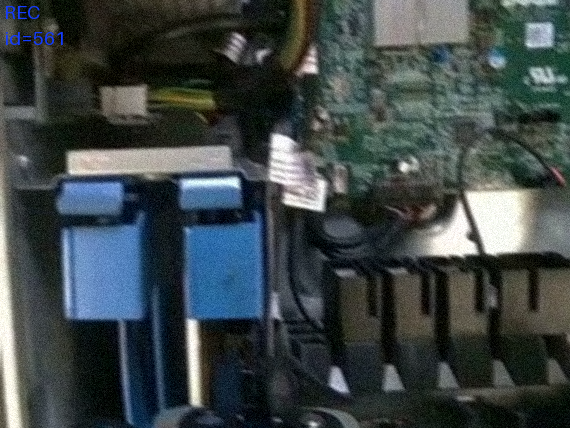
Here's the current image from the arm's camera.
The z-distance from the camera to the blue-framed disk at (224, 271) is 17cm.
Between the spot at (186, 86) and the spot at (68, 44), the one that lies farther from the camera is the spot at (186, 86).
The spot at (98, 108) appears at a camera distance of 18cm.
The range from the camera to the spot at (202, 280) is 17cm.
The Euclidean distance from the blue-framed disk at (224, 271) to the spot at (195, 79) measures 10cm.
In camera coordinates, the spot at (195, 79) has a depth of 23cm.
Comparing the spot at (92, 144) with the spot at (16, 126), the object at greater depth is the spot at (92, 144).
